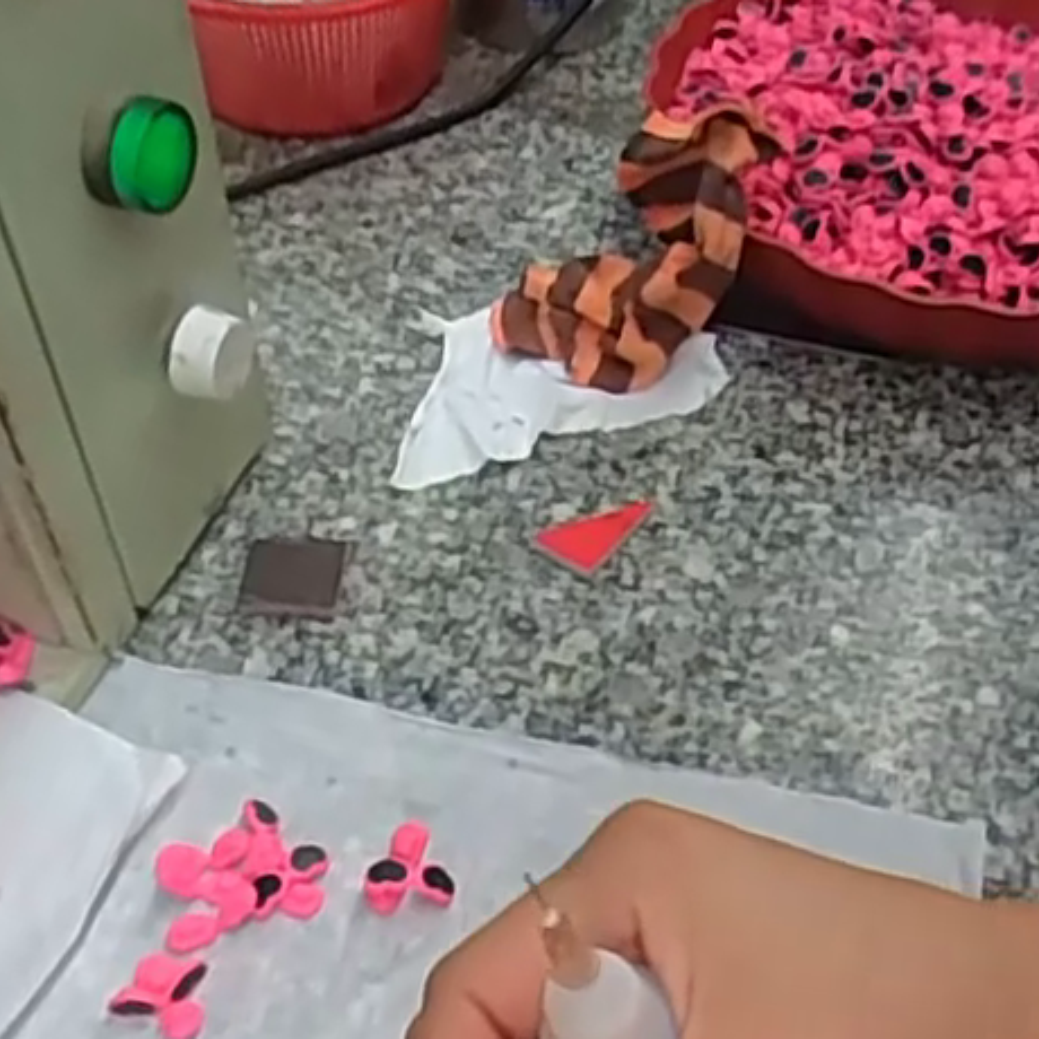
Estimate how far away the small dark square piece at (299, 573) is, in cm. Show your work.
Edges: (241, 578), (342, 577)
True size ≈ 3.1 cm
Size in pixels = sqrt((342 - 241)^2 + (578 - 577)^2) = 101 px
Focal length ≈ 1410 px
Distance = focal length * true size / size in pixels = 1410 * 3.1 / 101 = 43.3 cm
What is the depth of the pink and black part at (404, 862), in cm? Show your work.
Edges: (398, 825), (398, 908)
True size ≈ 2.2 cm
Size in pixels = 908 - 825 = 83 px
Distance = focal length * true size / size in pixels = 1410 * 2.2 / 83 = 37.4 cm
